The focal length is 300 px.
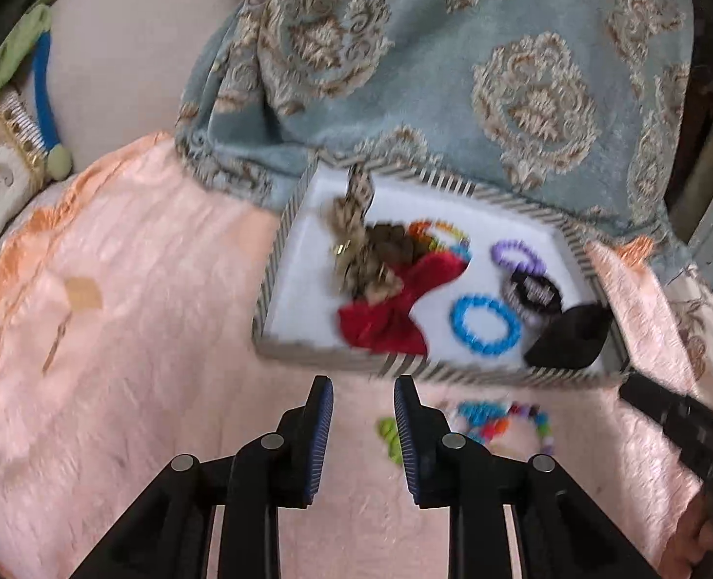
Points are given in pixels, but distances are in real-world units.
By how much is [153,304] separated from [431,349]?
19.5 cm

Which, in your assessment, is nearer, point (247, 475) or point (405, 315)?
point (247, 475)

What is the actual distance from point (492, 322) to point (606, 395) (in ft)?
0.491

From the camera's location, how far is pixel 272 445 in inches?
2.86

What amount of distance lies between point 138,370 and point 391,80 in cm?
38.3

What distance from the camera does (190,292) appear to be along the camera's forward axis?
18.7cm

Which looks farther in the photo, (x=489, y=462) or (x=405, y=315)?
(x=405, y=315)

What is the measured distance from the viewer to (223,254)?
0.226 m

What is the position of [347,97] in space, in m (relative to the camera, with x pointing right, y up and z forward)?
(-0.013, 0.238, 0.317)

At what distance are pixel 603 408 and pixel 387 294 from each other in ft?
0.768

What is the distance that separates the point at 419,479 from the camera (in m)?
0.065

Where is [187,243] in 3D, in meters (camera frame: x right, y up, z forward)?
(-0.135, 0.038, 0.211)

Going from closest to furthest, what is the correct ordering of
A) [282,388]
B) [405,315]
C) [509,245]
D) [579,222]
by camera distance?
[282,388] → [405,315] → [509,245] → [579,222]

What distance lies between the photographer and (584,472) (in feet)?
0.493

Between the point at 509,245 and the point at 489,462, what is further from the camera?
the point at 509,245

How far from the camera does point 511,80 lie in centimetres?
28.8

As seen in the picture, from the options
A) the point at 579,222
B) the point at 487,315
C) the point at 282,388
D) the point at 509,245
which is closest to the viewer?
the point at 282,388

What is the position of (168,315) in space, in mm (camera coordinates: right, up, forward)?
(-123, -15, 167)

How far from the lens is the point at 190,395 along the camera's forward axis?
0.154 meters

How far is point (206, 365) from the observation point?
170mm

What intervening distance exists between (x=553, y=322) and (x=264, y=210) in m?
0.286

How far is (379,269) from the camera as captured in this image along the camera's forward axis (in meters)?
0.208

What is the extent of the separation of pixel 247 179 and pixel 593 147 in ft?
1.590
